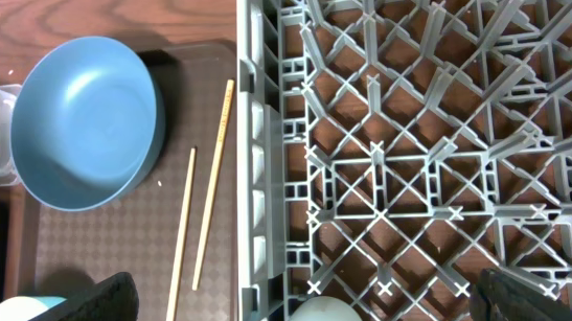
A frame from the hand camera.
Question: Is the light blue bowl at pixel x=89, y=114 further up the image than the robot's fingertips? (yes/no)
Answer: Yes

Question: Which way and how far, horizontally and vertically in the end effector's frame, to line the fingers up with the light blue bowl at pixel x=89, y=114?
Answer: Left by 27.2 cm, then down by 3.7 cm

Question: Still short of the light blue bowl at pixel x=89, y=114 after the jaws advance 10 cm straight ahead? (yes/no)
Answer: Yes

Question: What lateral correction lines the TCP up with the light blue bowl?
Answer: Left by 27.2 cm

